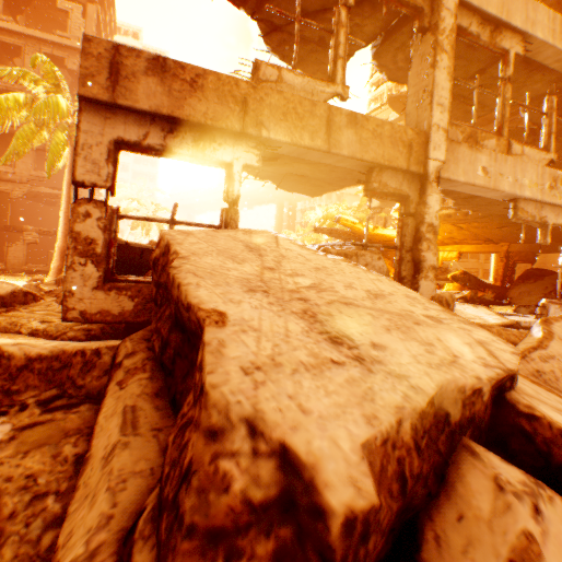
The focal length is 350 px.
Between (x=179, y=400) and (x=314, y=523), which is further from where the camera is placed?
(x=179, y=400)

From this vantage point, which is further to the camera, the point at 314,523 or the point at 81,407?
the point at 81,407

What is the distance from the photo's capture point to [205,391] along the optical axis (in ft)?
4.29

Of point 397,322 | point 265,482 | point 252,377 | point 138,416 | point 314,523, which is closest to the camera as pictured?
point 314,523

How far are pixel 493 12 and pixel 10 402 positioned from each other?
28.2 feet

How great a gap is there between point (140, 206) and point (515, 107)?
31.8 metres

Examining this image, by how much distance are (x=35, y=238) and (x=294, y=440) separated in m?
26.9

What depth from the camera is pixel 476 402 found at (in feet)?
5.96

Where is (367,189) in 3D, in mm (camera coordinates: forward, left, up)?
(5268, -1325, 1408)

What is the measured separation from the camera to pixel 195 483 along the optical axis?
1124mm

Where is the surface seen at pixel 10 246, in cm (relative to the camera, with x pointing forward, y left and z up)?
(2208, 1725, 226)

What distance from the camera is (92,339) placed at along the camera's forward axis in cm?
645

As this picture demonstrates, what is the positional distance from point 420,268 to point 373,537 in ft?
16.4

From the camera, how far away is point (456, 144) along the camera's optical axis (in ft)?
18.7

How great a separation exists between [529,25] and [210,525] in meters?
8.92

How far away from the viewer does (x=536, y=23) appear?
20.6 ft

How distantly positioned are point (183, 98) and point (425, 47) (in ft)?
13.7

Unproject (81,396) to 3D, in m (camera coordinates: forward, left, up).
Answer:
(2.73, 1.53, -0.87)

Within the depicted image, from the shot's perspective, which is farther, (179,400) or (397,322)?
(397,322)

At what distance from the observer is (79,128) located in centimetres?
367

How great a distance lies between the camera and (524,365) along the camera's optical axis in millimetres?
3846

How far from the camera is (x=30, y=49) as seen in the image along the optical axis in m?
21.4

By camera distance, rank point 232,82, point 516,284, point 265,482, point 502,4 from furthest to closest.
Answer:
point 516,284
point 502,4
point 232,82
point 265,482
